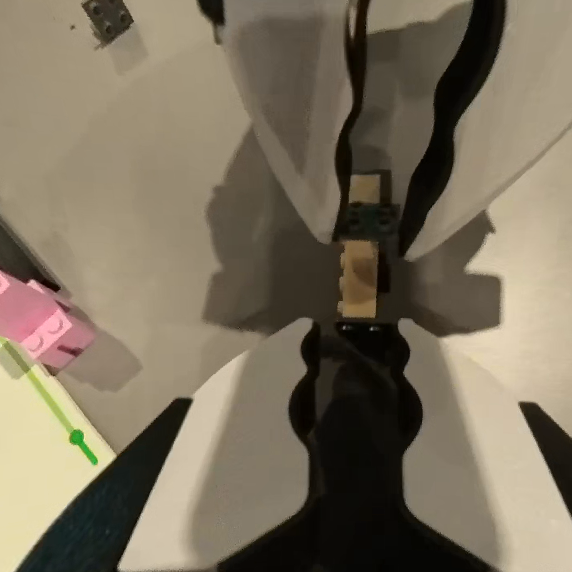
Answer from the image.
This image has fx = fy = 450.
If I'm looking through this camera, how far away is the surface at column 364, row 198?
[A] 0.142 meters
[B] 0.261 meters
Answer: A
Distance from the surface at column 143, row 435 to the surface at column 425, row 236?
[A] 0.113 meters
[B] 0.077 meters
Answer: B
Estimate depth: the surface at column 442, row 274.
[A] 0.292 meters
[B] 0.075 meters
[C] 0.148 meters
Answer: C
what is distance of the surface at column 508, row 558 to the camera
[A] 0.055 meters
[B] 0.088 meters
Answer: A
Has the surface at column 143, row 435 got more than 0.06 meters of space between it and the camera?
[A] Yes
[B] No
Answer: A
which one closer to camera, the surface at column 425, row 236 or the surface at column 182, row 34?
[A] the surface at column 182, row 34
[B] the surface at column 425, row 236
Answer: B
